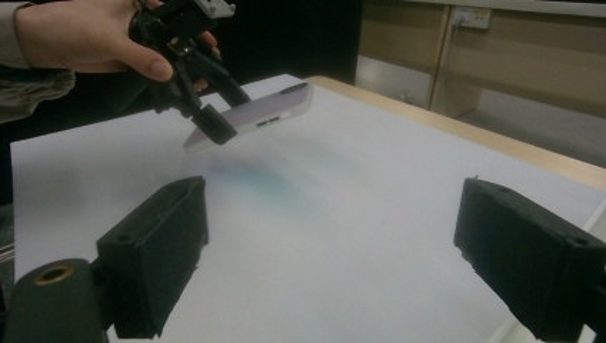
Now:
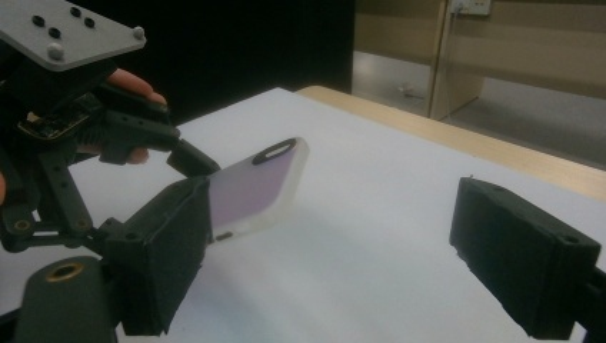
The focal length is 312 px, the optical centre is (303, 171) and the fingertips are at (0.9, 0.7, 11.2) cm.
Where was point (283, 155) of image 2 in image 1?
[300, 89]
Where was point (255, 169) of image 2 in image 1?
[282, 97]
